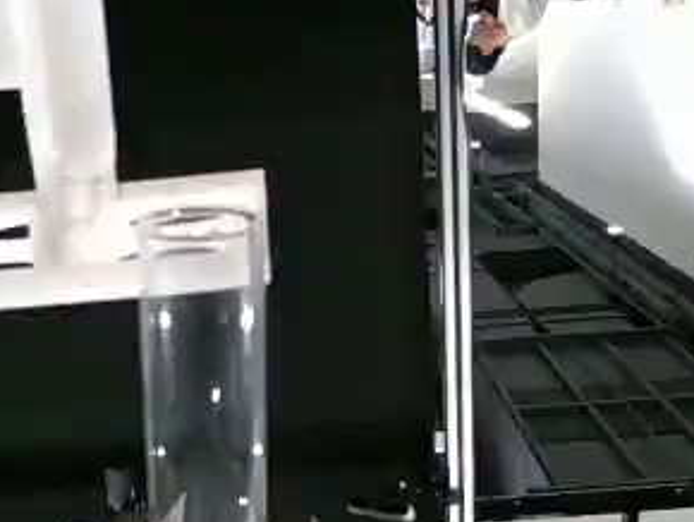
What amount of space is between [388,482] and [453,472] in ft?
0.36

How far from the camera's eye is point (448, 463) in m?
1.52

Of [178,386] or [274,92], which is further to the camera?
[274,92]

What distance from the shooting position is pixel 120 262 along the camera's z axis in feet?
0.49

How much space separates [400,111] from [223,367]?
1300 millimetres

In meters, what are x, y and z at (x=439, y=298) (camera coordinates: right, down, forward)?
(0.141, 0.058, 1.466)

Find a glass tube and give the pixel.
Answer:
(202, 460)

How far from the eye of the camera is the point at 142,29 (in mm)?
1343

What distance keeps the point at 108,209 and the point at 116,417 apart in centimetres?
140.9

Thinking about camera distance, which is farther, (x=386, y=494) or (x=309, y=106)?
(x=386, y=494)

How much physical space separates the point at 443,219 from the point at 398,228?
7.5 centimetres

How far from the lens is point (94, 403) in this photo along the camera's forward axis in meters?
1.48

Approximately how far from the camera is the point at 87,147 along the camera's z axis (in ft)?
0.42

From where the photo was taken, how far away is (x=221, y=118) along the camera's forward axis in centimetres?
138.8

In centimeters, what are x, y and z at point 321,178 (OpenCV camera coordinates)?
(-4.0, -12.6, 142.4)

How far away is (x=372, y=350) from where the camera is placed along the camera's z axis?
1.50 metres

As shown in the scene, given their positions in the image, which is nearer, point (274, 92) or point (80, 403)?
point (274, 92)

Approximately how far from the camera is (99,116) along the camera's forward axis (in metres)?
0.13
